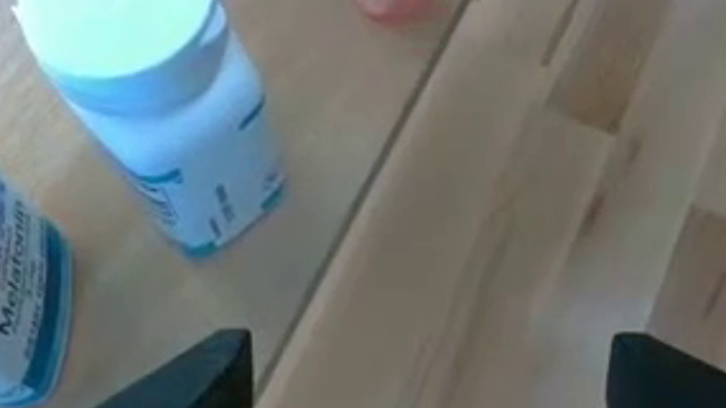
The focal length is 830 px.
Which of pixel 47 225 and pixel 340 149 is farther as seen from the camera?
pixel 340 149

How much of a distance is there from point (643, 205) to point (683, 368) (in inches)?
12.55

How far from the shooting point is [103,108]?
168mm

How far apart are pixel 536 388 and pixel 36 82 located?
0.782 feet

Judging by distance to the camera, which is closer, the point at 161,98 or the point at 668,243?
the point at 161,98

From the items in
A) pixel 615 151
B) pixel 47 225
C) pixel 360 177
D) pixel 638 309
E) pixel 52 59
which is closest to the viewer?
pixel 52 59

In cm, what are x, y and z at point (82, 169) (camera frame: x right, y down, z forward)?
(-8.2, -1.0, 24.2)

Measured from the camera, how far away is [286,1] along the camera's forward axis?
26.3 centimetres

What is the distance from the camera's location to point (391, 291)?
0.381 meters

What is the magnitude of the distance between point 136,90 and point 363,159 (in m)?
0.091

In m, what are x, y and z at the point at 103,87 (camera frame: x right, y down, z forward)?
(-0.050, -0.022, 0.161)

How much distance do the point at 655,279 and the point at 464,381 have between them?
0.335 ft

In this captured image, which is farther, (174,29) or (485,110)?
(485,110)

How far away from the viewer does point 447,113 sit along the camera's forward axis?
41.7 centimetres

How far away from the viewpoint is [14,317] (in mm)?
188

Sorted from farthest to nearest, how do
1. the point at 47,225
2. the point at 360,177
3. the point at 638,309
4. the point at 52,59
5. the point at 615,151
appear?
the point at 615,151, the point at 638,309, the point at 360,177, the point at 47,225, the point at 52,59

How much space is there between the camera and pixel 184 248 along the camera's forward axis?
22.6 centimetres

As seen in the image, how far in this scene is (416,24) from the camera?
0.846ft

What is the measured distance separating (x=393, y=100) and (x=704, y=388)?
17.3cm

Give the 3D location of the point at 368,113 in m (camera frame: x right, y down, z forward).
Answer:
(0.002, -0.027, 0.248)

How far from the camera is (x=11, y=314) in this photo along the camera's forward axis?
186mm

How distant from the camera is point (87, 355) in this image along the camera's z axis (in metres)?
0.222
